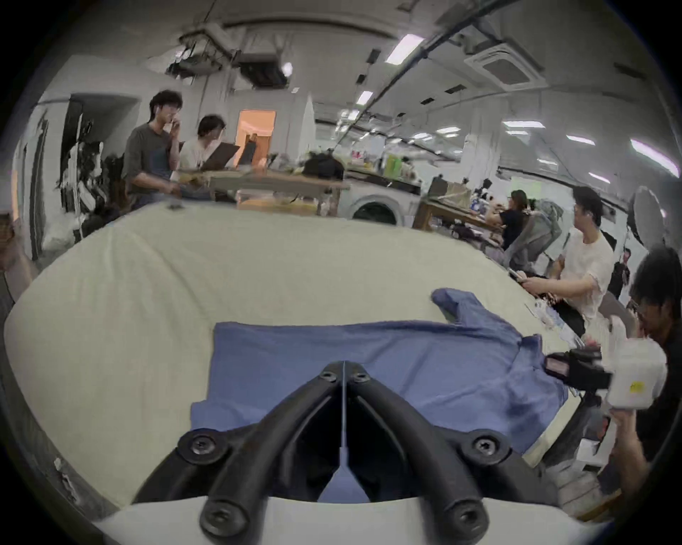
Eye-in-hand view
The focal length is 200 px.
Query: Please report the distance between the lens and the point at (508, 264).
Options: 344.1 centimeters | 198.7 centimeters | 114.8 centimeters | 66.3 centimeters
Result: 114.8 centimeters
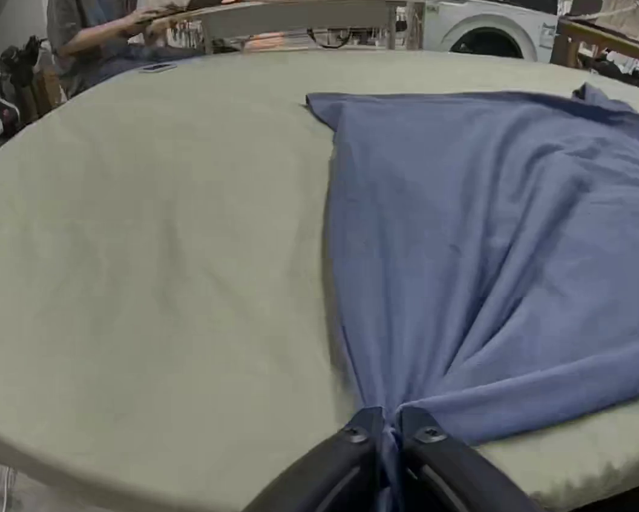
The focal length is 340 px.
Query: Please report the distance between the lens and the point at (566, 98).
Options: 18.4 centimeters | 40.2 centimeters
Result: 40.2 centimeters
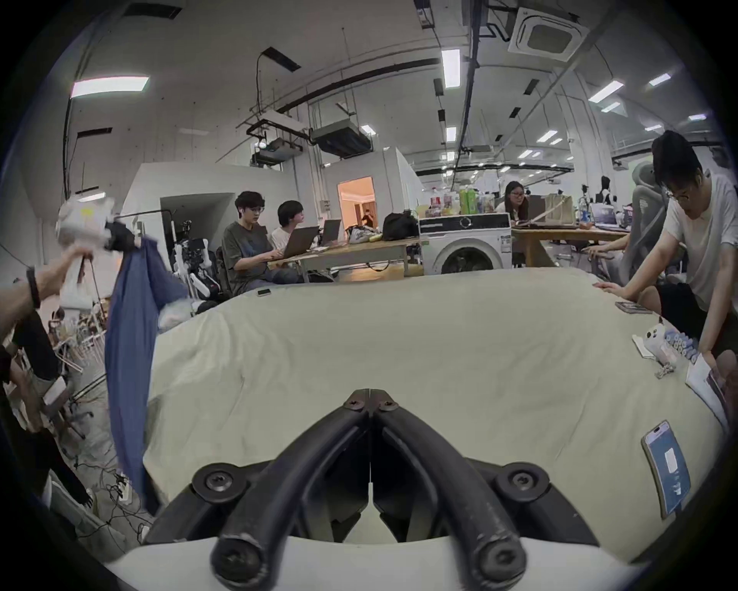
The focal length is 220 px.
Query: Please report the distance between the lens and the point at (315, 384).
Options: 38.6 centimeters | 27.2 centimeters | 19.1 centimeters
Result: 38.6 centimeters
